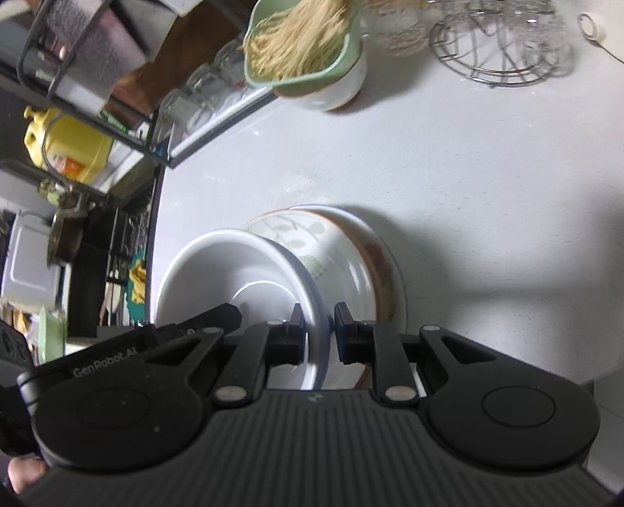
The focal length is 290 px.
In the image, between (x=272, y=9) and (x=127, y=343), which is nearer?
(x=127, y=343)

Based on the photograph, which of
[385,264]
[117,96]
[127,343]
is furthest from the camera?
[117,96]

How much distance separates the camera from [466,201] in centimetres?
22.6

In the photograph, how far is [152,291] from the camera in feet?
1.357

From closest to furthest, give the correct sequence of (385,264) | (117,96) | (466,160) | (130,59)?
(385,264)
(466,160)
(130,59)
(117,96)

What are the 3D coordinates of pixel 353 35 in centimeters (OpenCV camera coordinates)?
(3.4, -18.5, 21.4)

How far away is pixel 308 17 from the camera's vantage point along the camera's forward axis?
204 millimetres

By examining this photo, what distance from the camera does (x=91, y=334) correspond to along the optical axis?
0.747 metres

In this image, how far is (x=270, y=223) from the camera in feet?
0.858

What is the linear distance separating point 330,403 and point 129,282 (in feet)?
2.401

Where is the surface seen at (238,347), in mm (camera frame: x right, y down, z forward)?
(-22, 31, 78)

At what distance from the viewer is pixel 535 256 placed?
7.24 inches

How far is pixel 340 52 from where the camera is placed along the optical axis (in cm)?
22.9

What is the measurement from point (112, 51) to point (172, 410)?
0.424 m

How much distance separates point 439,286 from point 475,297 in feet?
0.105

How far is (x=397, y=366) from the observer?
67 mm

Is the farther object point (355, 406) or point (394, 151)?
point (394, 151)

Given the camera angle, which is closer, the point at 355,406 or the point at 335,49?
the point at 355,406

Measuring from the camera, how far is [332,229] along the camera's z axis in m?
0.224

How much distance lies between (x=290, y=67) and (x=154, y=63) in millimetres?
287

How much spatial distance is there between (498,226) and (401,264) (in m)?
0.091

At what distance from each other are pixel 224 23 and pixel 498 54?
375 mm

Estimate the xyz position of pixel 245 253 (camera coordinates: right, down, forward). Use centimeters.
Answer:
(-3.8, 0.8, 15.5)
